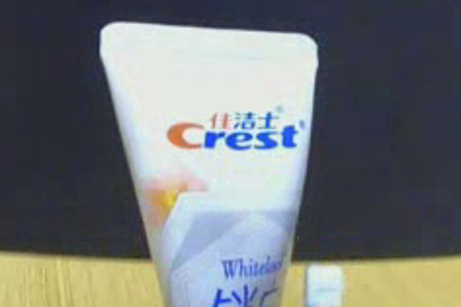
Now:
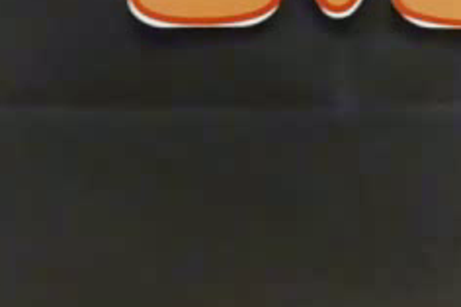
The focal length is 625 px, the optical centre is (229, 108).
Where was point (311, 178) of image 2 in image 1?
out of view
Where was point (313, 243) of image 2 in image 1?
out of view
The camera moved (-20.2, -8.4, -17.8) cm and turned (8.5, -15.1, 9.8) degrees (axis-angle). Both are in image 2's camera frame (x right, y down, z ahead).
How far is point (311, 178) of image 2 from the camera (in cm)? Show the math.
In image 1: out of view, so can't triangulate
Estimated depth ~ 57.1 cm
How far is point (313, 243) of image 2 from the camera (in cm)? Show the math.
In image 1: out of view, so can't triangulate
Estimated depth ~ 59.5 cm
